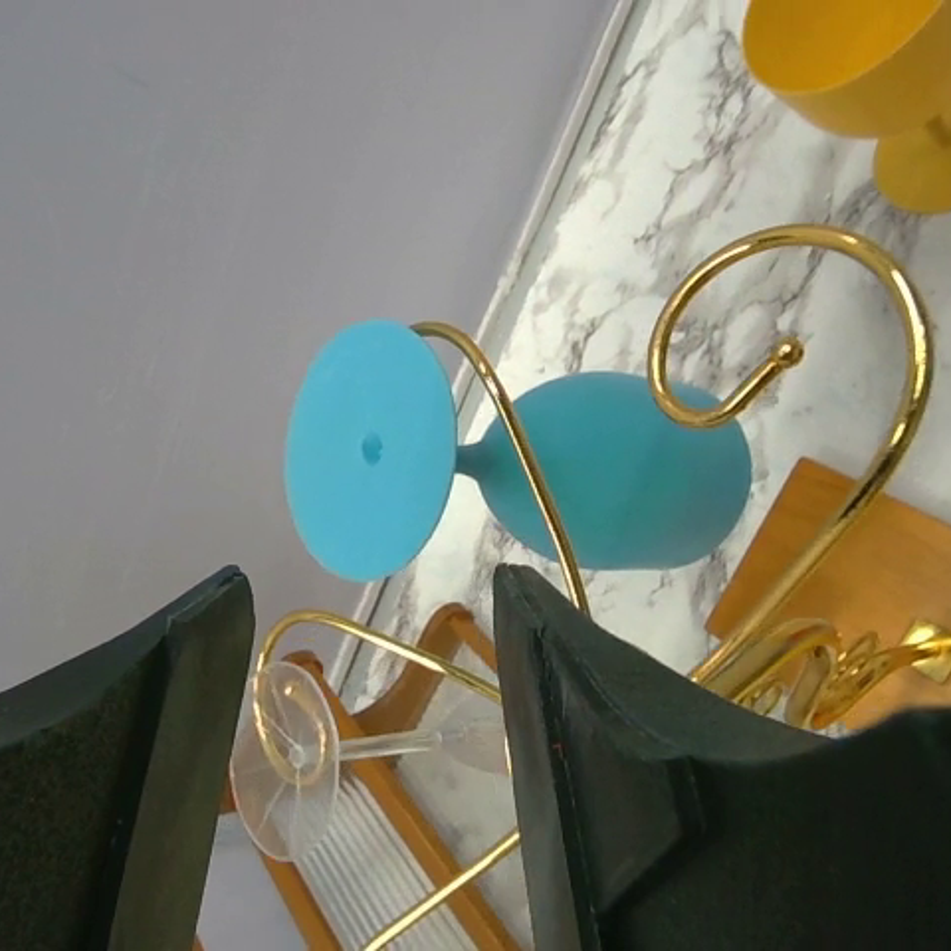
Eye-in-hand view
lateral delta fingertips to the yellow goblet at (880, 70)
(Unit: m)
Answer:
Estimate: 0.195 meters right.
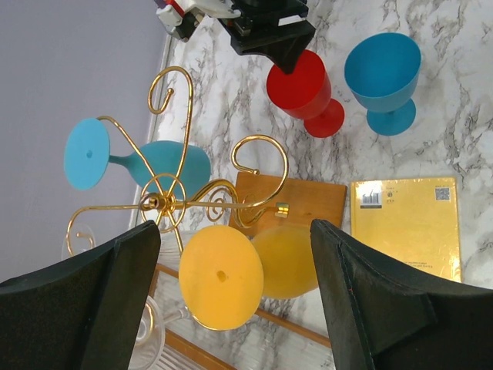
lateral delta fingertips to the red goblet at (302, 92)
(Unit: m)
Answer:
Estimate: 0.080 meters right.
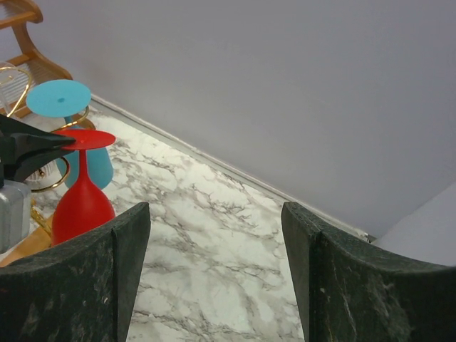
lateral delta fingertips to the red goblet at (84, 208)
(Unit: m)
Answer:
Estimate: 0.169 meters left.
